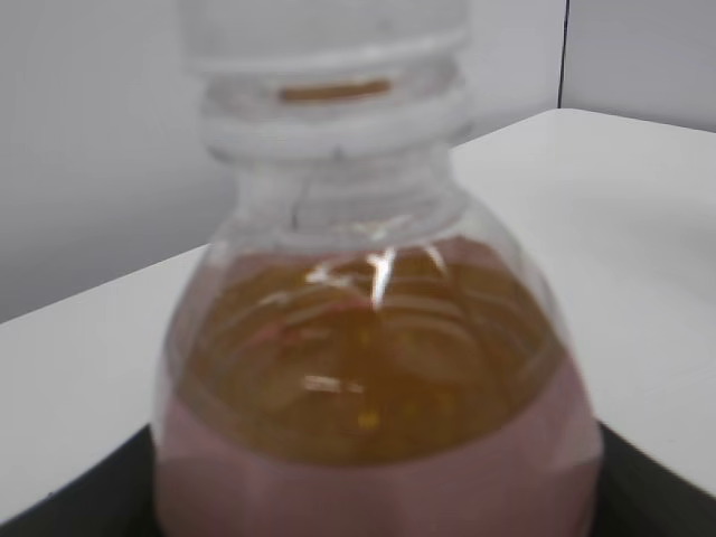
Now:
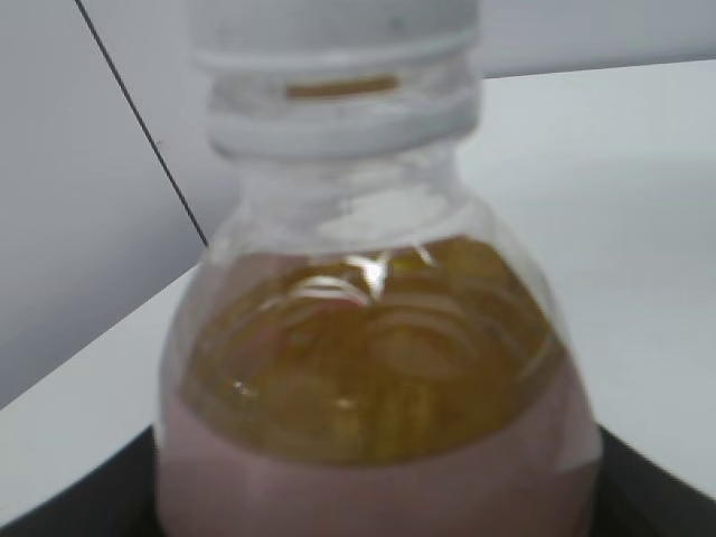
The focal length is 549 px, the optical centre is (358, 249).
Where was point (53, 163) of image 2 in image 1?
[175, 78]
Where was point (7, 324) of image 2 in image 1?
[90, 216]
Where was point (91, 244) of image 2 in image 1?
[185, 164]
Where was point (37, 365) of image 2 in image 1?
[105, 262]
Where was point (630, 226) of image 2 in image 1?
out of view
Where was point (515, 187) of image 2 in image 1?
[621, 229]
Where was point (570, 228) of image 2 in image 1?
[674, 286]
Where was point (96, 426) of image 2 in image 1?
[159, 335]
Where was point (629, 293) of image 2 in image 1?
out of view
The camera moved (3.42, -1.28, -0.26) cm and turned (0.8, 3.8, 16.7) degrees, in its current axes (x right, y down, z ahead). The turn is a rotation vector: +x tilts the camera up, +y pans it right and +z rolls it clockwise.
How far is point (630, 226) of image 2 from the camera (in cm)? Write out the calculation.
In image 1: out of view, so can't triangulate
Depth: about 34.2 cm
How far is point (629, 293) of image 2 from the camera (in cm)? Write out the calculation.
In image 1: out of view, so can't triangulate
Depth: about 29.4 cm
